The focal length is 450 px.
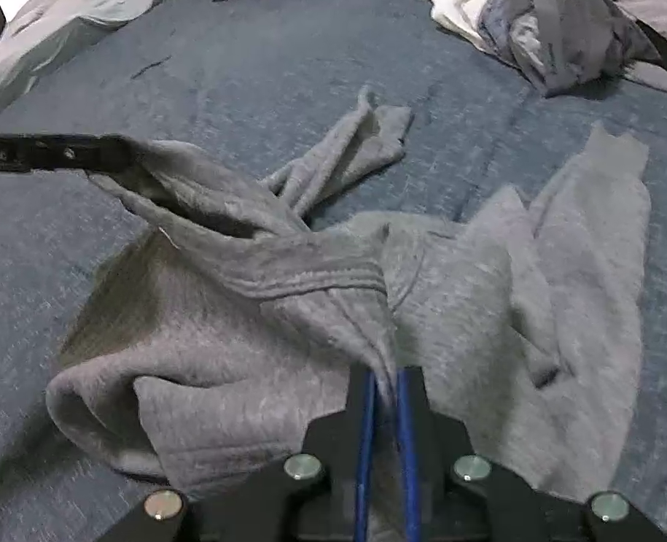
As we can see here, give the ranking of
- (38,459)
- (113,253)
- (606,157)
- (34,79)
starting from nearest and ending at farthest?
1. (38,459)
2. (606,157)
3. (113,253)
4. (34,79)

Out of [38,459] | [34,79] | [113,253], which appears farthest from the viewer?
[34,79]

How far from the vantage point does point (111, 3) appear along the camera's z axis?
103.1cm

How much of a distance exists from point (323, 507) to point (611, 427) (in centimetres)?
23.3

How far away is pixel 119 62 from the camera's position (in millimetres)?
830

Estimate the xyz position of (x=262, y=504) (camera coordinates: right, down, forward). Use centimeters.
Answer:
(-1.3, 4.0, 7.0)

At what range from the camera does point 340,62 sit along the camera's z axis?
595 millimetres

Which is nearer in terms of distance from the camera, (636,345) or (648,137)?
(636,345)

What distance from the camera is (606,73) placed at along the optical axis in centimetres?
45.9

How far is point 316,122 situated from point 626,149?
13.65 inches

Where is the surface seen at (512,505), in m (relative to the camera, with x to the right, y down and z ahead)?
(0.029, 0.039, 0.063)

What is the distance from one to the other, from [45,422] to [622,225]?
0.523 m

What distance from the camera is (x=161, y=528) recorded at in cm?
6.0

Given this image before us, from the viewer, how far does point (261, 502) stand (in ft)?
0.231

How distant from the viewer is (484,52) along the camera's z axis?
1.840 feet

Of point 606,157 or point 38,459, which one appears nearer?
point 38,459

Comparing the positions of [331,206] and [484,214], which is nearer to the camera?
[484,214]

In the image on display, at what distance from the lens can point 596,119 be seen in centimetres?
42.7

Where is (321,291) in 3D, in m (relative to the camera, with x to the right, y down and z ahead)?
(-0.004, 0.006, 0.136)

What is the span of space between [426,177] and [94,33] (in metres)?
1.090

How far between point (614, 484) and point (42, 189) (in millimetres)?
746

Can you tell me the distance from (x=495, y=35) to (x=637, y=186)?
305mm

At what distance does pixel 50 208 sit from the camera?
1.715 feet
